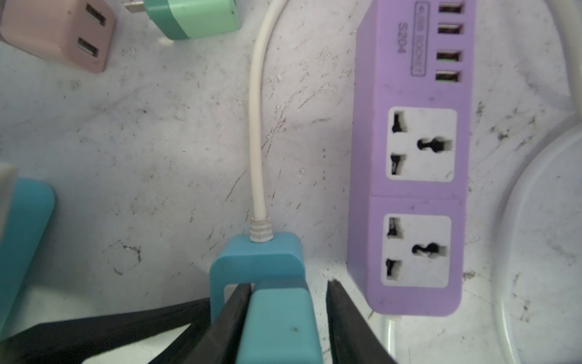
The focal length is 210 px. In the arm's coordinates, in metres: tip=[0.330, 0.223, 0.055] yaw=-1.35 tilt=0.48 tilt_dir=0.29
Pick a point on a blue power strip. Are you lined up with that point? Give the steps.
Blue power strip: at (256, 262)
Spot straight below the gripper: (284, 293)
Offset right in the picture ≈ -0.015 m
Offset up in the picture ≈ 0.011 m
Picture right, in the arm's axes = (cos(yaw), sin(yaw)) = (cos(-1.35), sin(-1.35)) = (0.219, -0.976)
Picture up, in the arm's axes = (-sin(yaw), cos(yaw)) = (0.976, 0.219)
Move = offset right × picture right + offset up × picture up = -0.015 × (0.219, -0.976) + 0.011 × (0.976, 0.219) = (0.007, 0.017) m
Goal = tip + move = (0.330, 0.223) + (0.007, 0.017) = (0.337, 0.240) m
Distance to move = √(0.007² + 0.017²) = 0.018 m
Lined up (within 0.02 m)? 0.018 < 0.02, so yes
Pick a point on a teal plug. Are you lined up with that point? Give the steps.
Teal plug: at (280, 325)
Spot straight below the gripper: (284, 293)
Offset right in the picture ≈ 0.000 m
Offset up in the picture ≈ 0.003 m
Picture right, in the arm's axes = (cos(yaw), sin(yaw)) = (cos(-1.35), sin(-1.35)) = (0.219, -0.976)
Picture up, in the arm's axes = (-sin(yaw), cos(yaw)) = (0.976, 0.219)
Move = offset right × picture right + offset up × picture up = 0.000 × (0.219, -0.976) + 0.003 × (0.976, 0.219) = (0.003, 0.001) m
Goal = tip + move = (0.330, 0.223) + (0.003, 0.001) = (0.333, 0.224) m
Distance to move = √(0.003² + 0.001²) = 0.003 m
Lined up (within 0.02 m)? 0.003 < 0.02, so yes
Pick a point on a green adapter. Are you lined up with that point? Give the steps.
Green adapter: at (194, 19)
Spot straight below the gripper: (284, 293)
Offset right in the picture ≈ -0.050 m
Offset up in the picture ≈ 0.131 m
Picture right, in the arm's axes = (cos(yaw), sin(yaw)) = (cos(-1.35), sin(-1.35)) = (0.219, -0.976)
Picture up, in the arm's axes = (-sin(yaw), cos(yaw)) = (0.976, 0.219)
Move = offset right × picture right + offset up × picture up = -0.050 × (0.219, -0.976) + 0.131 × (0.976, 0.219) = (0.117, 0.077) m
Goal = tip + move = (0.330, 0.223) + (0.117, 0.077) = (0.447, 0.300) m
Distance to move = √(0.117² + 0.077²) = 0.140 m
Lined up (within 0.02 m)? 0.140 ≥ 0.02, so no
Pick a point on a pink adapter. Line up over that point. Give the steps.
Pink adapter: at (57, 31)
Spot straight below the gripper: (284, 293)
Offset right in the picture ≈ -0.119 m
Offset up in the picture ≈ 0.121 m
Picture right, in the arm's axes = (cos(yaw), sin(yaw)) = (cos(-1.35), sin(-1.35)) = (0.219, -0.976)
Picture up, in the arm's axes = (-sin(yaw), cos(yaw)) = (0.976, 0.219)
Move = offset right × picture right + offset up × picture up = -0.119 × (0.219, -0.976) + 0.121 × (0.976, 0.219) = (0.092, 0.143) m
Goal = tip + move = (0.330, 0.223) + (0.092, 0.143) = (0.422, 0.366) m
Distance to move = √(0.092² + 0.143²) = 0.170 m
Lined up to begin with (within 0.02 m)? 0.170 ≥ 0.02, so no
